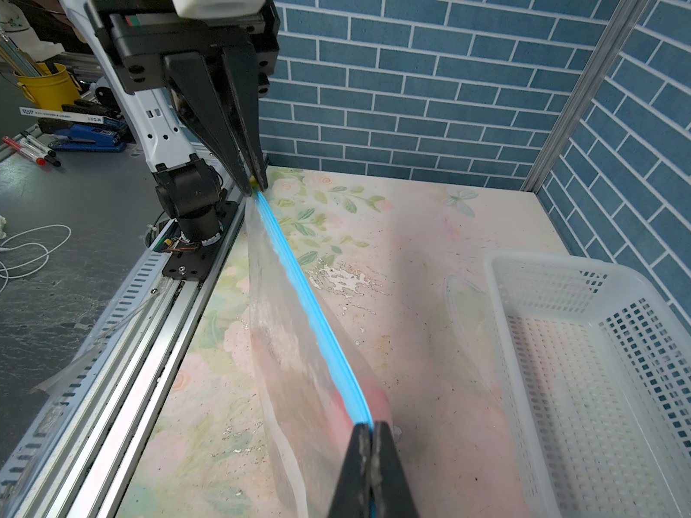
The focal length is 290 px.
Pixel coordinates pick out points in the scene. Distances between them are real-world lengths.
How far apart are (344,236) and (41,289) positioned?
499 millimetres

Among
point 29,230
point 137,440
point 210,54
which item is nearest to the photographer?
point 210,54

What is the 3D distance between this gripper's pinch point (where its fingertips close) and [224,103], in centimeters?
19.0

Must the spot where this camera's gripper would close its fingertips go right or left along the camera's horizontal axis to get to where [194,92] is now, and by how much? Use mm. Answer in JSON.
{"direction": "left", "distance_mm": 87}

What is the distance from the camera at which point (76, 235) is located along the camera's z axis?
57.7cm

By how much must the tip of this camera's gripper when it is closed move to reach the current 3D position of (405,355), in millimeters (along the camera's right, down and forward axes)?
(88, 87, 352)

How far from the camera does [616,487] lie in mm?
332

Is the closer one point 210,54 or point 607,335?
point 210,54

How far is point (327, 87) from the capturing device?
2.215 feet

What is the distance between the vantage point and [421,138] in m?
0.737

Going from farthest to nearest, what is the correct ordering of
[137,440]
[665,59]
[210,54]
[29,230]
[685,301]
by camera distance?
[29,230], [665,59], [685,301], [137,440], [210,54]

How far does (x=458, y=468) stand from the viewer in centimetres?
34.8

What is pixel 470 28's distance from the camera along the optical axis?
1.902ft

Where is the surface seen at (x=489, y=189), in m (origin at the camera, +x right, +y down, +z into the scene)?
(0.385, -0.171, 0.754)

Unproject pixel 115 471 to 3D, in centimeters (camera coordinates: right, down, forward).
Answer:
(-26.1, 22.8, 34.6)

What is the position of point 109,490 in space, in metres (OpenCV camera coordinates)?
(-0.262, 0.241, 0.337)

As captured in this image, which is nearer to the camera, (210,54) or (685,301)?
(210,54)

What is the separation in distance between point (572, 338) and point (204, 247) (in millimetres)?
663

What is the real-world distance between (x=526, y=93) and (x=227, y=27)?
0.709 m

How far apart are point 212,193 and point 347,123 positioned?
0.388 meters

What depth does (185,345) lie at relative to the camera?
0.451 meters

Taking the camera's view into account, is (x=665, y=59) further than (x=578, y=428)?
Yes

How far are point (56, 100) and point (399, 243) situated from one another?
87.1 cm

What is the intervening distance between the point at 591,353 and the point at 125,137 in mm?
1082

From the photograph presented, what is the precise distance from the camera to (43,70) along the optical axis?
0.755 meters

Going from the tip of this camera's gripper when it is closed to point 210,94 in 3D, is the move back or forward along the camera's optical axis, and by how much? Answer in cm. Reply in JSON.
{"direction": "forward", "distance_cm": 8.3}

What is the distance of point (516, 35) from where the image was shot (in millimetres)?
579
